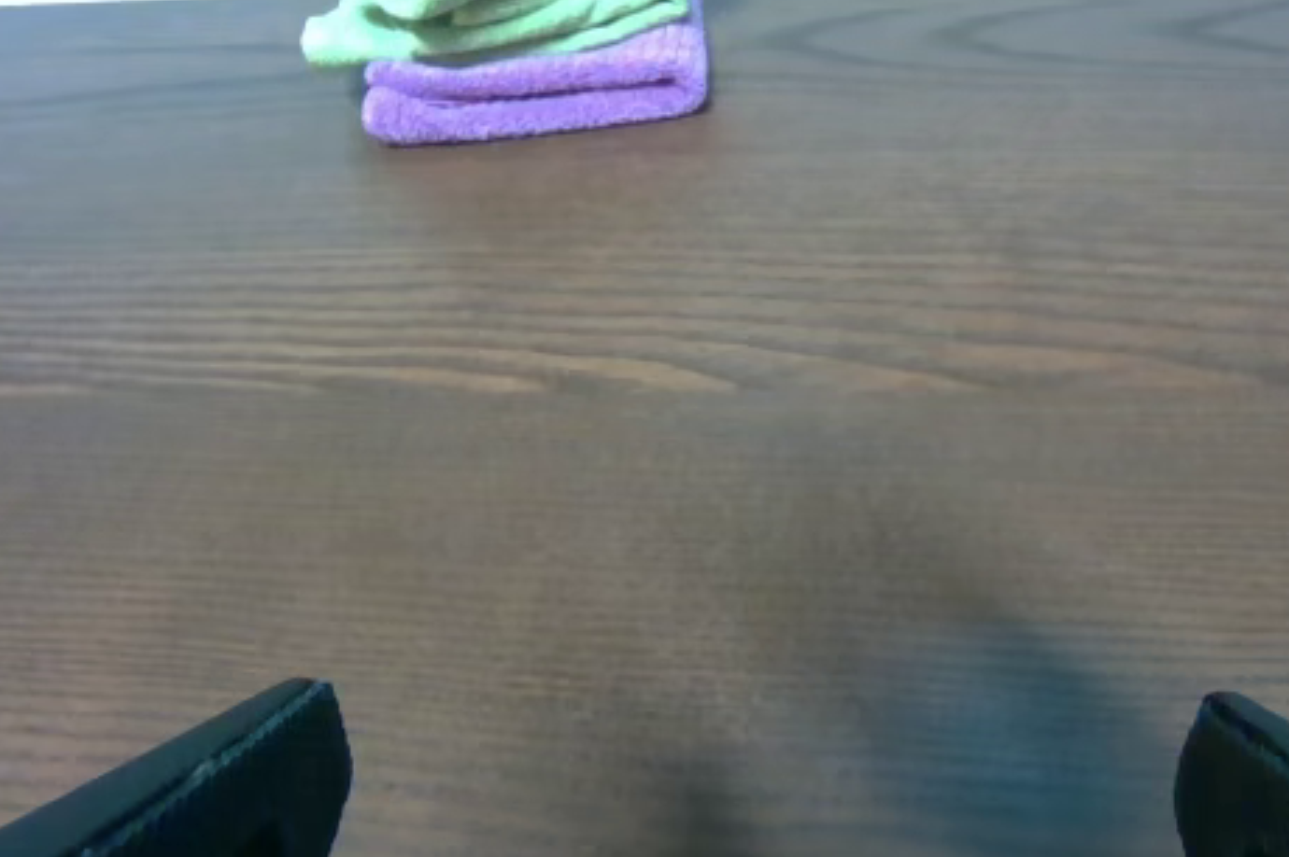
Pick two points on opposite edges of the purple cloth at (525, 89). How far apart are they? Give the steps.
Actual size ≈ 15.5 cm
Edge pixels: (365, 128), (705, 46)
Size in pixels = √((705 - 365)² + (128 - 46)²) = 350 px
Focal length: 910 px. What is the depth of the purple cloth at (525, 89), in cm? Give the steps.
Distance = focal length · actual size / size in pixels = 910 · 15.5 / 350 = 40.3 cm
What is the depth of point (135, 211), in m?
0.39
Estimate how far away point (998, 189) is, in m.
0.36
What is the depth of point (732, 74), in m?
0.44
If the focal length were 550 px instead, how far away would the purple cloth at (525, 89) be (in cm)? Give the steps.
Distance = focal length · actual size / size in pixels = 550 · 15.5 / 350 = 24.4 cm
